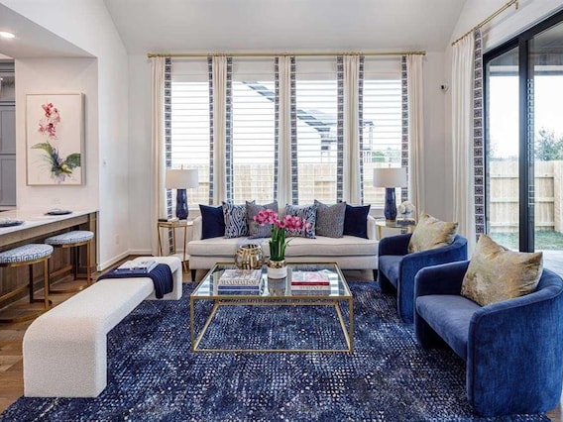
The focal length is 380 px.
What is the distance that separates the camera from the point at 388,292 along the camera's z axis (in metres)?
4.04

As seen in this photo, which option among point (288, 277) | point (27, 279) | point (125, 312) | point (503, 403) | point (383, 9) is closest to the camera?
point (503, 403)

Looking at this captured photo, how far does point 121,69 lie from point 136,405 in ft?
16.2

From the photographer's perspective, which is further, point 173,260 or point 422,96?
point 422,96

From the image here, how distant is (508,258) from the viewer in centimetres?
229

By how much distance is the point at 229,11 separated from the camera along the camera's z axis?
5.22 meters

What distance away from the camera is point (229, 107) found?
5.72 meters

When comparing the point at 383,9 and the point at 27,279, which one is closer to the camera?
the point at 27,279

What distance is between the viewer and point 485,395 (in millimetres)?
1972

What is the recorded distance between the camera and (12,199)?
5.77 m

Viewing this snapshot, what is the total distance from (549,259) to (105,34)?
232 inches

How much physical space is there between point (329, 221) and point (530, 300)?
9.93 ft

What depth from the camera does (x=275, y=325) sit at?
3231mm

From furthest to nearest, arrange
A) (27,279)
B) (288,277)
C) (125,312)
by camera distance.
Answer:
(27,279) → (288,277) → (125,312)

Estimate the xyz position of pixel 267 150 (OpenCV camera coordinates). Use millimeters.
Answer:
(-216, -919, 5760)

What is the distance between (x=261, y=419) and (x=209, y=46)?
519 cm

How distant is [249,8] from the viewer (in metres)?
5.18

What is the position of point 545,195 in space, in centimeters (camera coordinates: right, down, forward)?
(258, -15, 371)

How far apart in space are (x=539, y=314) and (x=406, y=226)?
2965 mm

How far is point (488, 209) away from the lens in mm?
4770

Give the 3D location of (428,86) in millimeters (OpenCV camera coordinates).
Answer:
(2229, -1883, 5758)

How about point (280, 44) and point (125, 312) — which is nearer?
point (125, 312)

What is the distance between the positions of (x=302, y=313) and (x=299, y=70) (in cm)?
376
